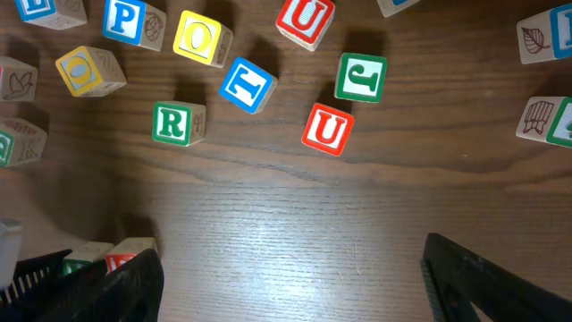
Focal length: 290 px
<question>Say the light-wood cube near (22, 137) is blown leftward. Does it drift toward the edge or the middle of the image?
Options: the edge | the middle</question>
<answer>the edge</answer>
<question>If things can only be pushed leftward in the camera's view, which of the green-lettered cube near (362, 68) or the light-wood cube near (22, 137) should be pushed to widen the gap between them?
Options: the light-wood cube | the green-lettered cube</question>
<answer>the light-wood cube</answer>
